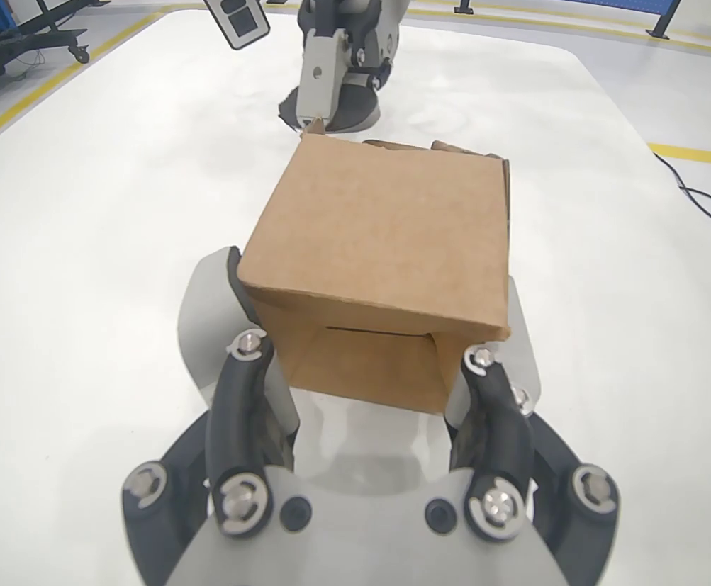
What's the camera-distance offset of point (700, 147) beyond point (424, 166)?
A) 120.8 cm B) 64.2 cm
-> A
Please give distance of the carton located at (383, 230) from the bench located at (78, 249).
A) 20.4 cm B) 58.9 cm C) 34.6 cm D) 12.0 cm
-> A
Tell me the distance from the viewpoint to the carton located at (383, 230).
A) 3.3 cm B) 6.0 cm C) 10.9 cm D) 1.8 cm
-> C
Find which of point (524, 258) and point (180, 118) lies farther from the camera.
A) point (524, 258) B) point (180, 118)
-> B
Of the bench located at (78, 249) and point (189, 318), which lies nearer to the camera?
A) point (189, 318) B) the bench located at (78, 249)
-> A
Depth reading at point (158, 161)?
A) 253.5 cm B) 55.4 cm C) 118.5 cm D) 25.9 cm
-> D
